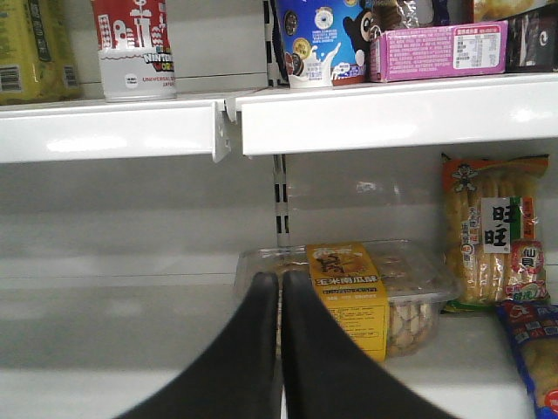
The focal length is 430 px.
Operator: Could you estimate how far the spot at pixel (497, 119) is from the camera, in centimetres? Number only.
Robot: 22.1
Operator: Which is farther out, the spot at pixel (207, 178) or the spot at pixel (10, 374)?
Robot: spot at pixel (207, 178)
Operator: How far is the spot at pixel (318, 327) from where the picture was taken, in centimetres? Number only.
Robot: 8.6
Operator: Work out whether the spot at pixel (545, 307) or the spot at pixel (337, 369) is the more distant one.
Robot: spot at pixel (545, 307)
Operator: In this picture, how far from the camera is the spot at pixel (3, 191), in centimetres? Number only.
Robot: 67.1
